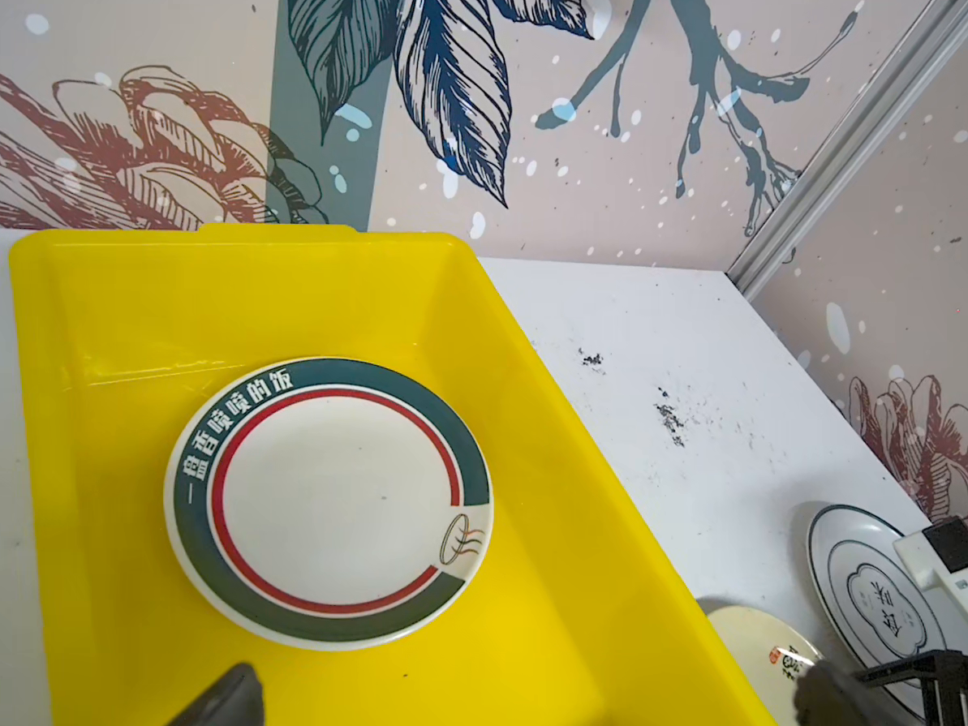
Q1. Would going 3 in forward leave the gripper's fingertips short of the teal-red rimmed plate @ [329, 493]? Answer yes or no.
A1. yes

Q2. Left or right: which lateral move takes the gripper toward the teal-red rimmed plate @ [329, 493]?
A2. left

